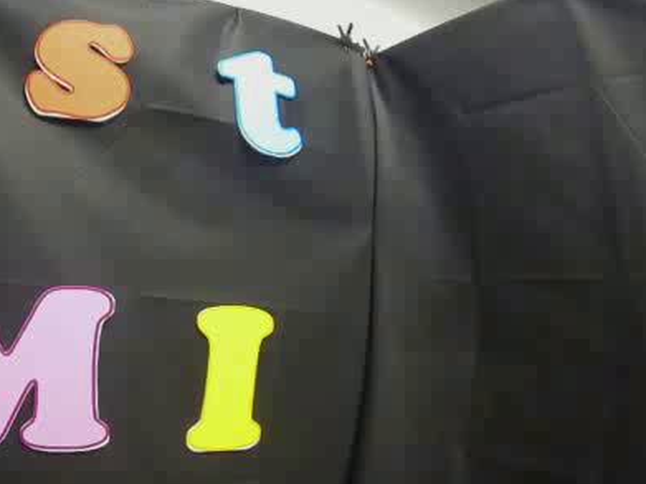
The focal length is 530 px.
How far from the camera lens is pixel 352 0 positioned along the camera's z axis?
1290 millimetres

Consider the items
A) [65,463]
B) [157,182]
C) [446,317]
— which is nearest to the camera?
[65,463]

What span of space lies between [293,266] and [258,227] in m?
0.106

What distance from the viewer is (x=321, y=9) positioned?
3.963 ft

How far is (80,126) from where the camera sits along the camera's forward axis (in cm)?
80.2

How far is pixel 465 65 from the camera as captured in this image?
43.97 inches

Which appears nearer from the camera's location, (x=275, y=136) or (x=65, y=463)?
(x=65, y=463)

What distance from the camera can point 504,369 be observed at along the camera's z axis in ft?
3.184

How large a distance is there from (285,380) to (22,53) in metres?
0.818

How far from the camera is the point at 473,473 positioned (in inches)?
37.21

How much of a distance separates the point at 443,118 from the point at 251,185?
19.43 inches

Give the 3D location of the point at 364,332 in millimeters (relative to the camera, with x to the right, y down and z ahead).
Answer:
(90, 203, 1075)

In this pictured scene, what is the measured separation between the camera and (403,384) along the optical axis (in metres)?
1.063

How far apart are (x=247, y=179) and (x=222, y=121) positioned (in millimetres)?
133

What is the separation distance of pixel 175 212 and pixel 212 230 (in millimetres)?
74

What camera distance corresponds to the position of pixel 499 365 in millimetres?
979

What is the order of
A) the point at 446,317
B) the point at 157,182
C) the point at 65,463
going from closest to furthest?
1. the point at 65,463
2. the point at 157,182
3. the point at 446,317

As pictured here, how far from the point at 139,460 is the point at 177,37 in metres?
0.896

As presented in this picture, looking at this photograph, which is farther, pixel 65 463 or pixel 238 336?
pixel 238 336

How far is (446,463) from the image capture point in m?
0.989

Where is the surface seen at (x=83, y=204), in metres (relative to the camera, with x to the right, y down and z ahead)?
(-0.373, -0.075, 0.780)

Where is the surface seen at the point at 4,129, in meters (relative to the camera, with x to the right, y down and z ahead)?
(-0.484, -0.223, 0.721)
